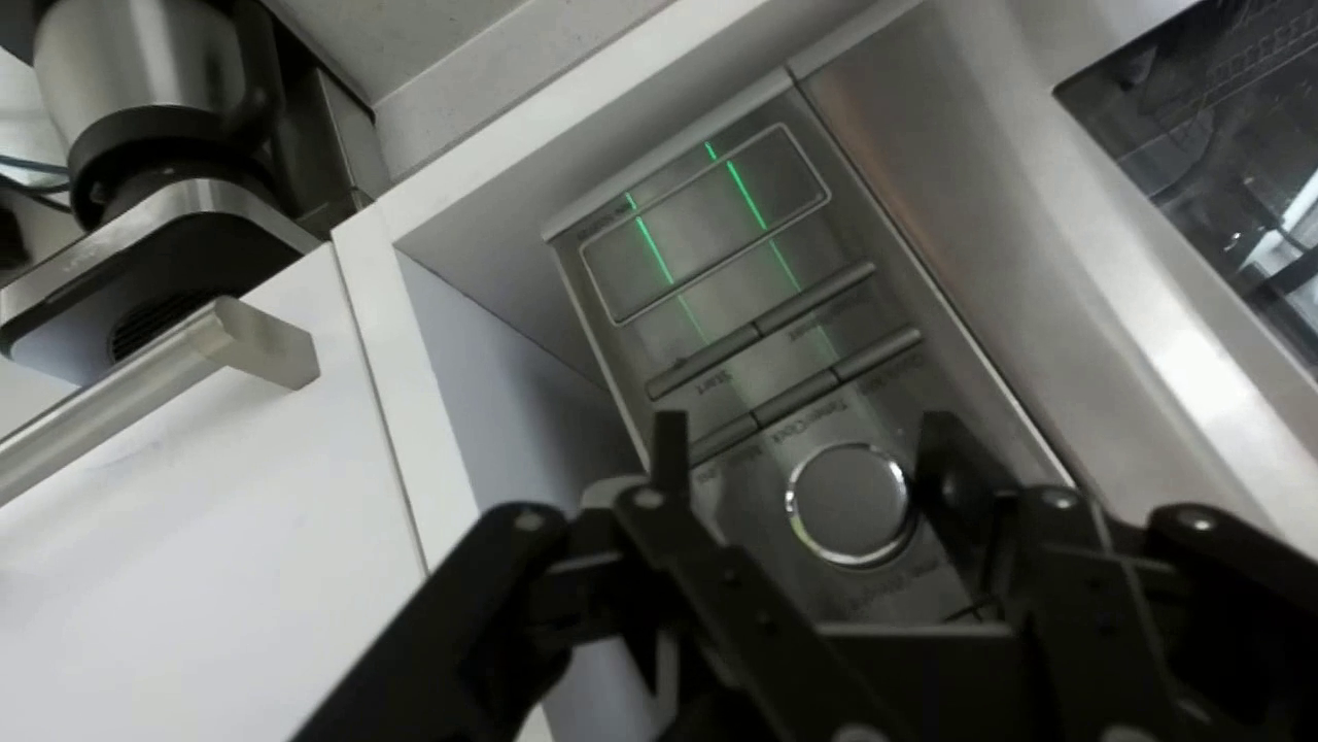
<question>Tallying items from right to left across the image, does the round knob at pixel 848,503 get tallied before the bar handle at pixel 231,336?</question>
<answer>yes</answer>
<question>If a loop walks image rows from top to bottom, which of the round knob at pixel 848,503 or the bar handle at pixel 231,336 does it hit last?</question>
<answer>the round knob</answer>
<question>Where should a robot be, right or left of the bar handle at pixel 231,336, to push it away from the side edge of the picture it's nearest?</question>
<answer>left</answer>
